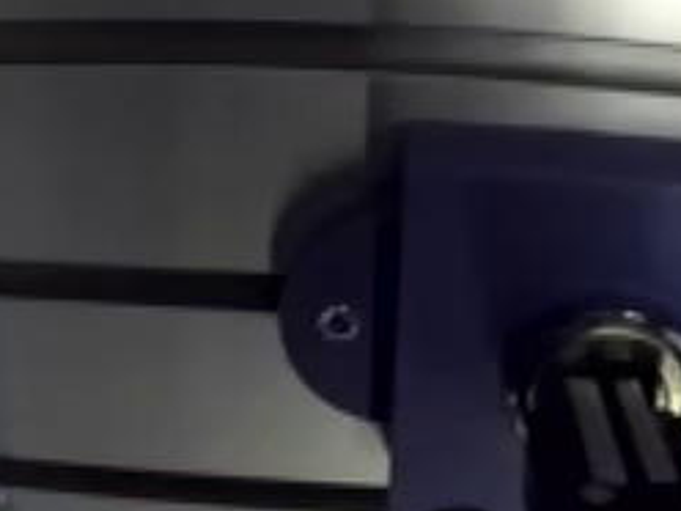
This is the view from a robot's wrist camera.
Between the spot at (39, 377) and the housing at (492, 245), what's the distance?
Approx. 10.6 cm
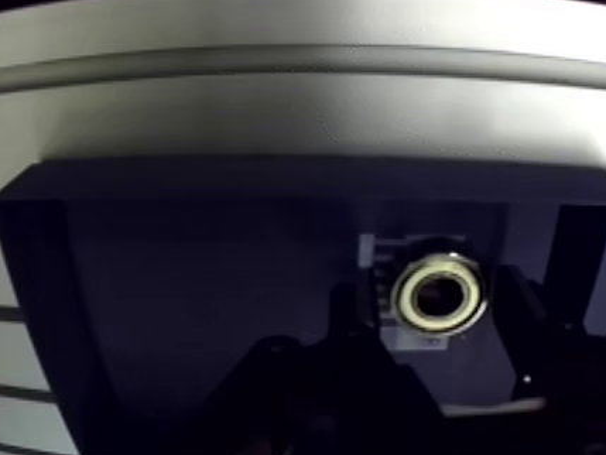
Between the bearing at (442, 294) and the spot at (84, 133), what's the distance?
Approx. 13.3 cm
